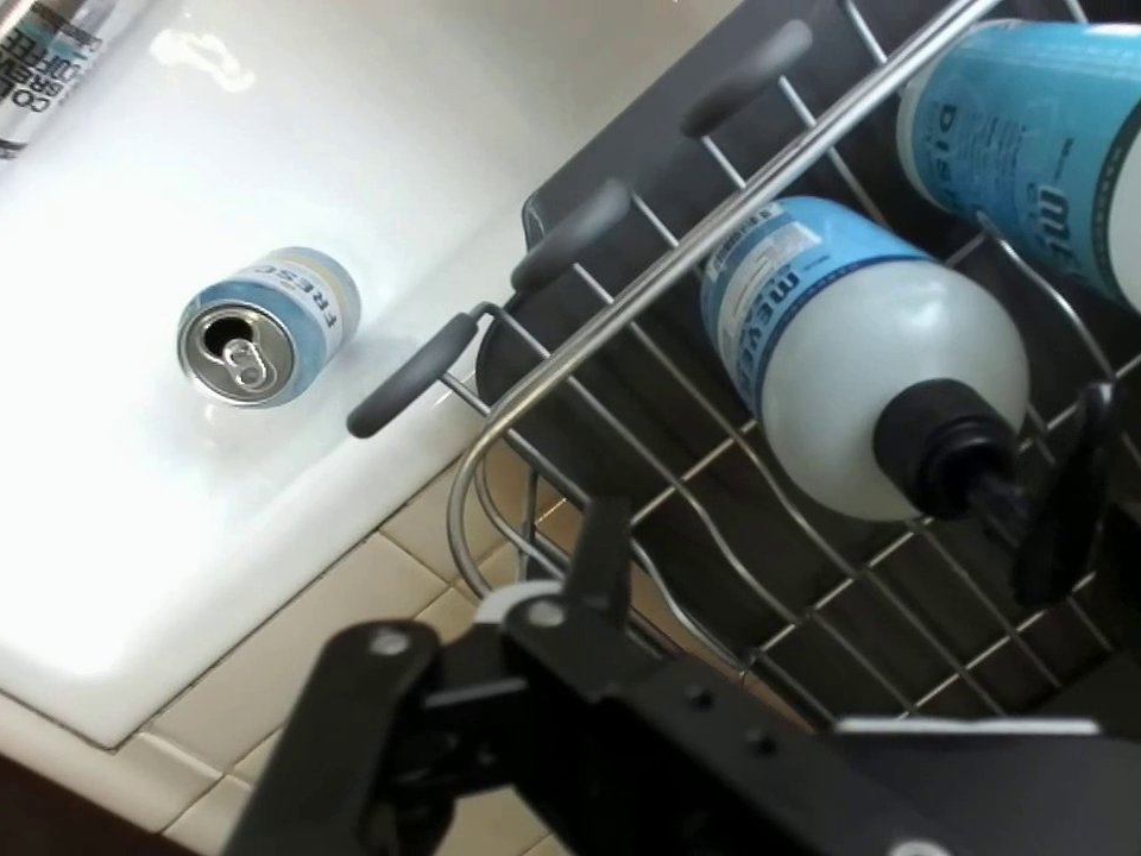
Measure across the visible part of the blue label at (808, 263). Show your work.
Real size: about 5.8 cm
Edge pixels: (716, 349), (861, 216)
Size in the image = sqrt((861 - 716)^2 + (349 - 216)^2) = 197 px
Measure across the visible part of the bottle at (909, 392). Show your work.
Real size: about 6.4 cm
Edge pixels: (840, 513), (973, 283)
Size in the image = sqrt((973 - 840)^2 + (513 - 283)^2) = 266 px
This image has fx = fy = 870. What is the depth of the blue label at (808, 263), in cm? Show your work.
Distance from the camera = focal length * real size / size in the image = 870 * 5.8 / 197 = 25.6 cm
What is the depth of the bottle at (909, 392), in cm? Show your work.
Distance from the camera = focal length * real size / size in the image = 870 * 6.4 / 266 = 20.9 cm
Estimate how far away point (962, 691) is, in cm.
42.3
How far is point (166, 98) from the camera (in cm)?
47.4
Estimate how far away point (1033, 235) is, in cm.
22.5
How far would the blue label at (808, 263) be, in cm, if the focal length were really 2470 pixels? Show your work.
Distance from the camera = focal length * real size / size in the image = 2470 * 5.8 / 197 = 72.7 cm
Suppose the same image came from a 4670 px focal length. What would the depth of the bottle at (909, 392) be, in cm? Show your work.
Distance from the camera = focal length * real size / size in the image = 4670 * 6.4 / 266 = 112.4 cm
